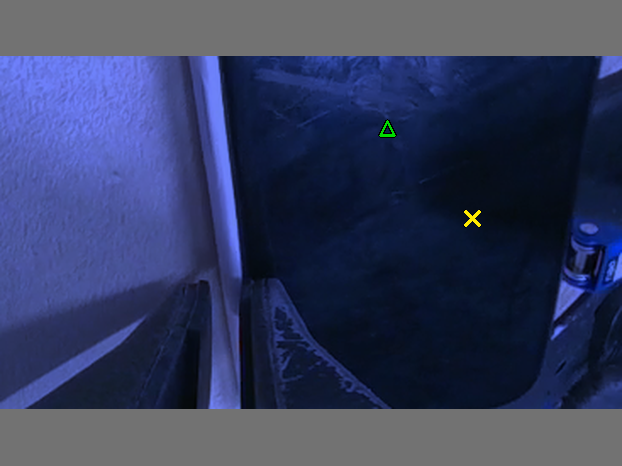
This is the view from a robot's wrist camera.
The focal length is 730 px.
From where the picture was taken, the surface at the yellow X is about 15.3 cm away.
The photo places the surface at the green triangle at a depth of 13.4 cm.
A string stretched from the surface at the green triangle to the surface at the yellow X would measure 3.1 cm.
